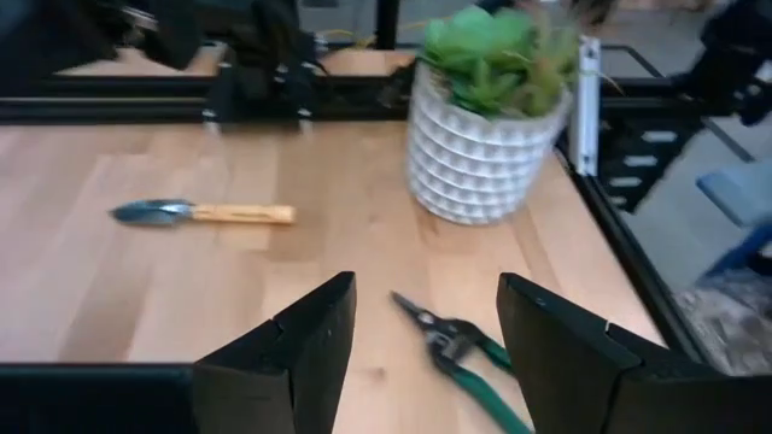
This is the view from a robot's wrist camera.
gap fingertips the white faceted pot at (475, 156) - 22.4 cm
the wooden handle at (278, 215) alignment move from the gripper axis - 11.4 cm left, then 6.3 cm down
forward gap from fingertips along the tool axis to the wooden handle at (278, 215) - 24.4 cm
